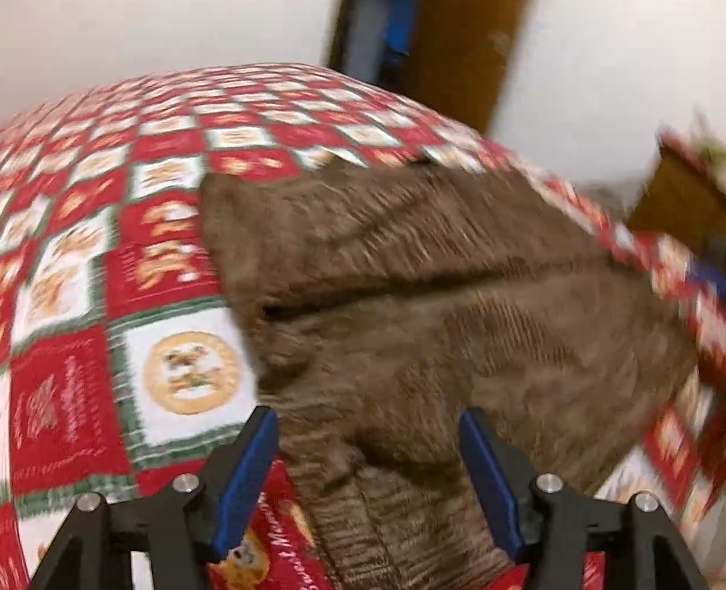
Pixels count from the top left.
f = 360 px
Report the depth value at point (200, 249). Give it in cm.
24.1 cm from the camera.
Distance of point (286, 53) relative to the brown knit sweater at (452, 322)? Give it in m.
They're about 2.284 m apart.
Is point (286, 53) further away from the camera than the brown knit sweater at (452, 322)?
yes
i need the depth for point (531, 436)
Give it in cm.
The depth is 17.4 cm.
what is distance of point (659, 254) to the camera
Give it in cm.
Somewhere near 40.8 cm.
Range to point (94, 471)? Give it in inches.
4.5 in or so.
